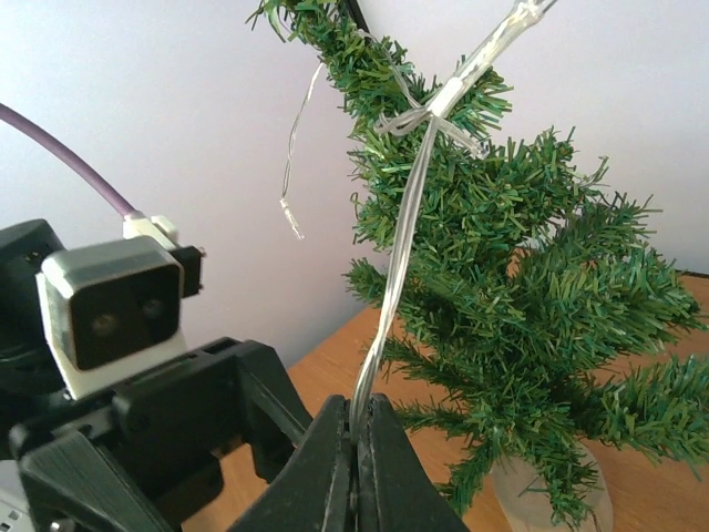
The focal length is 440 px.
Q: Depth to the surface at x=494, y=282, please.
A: Roughly 21.8 cm.
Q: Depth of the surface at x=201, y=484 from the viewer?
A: Around 20.1 cm.
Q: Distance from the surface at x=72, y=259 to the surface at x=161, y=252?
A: 2.9 cm or so.
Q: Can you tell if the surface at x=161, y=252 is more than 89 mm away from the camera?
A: Yes.
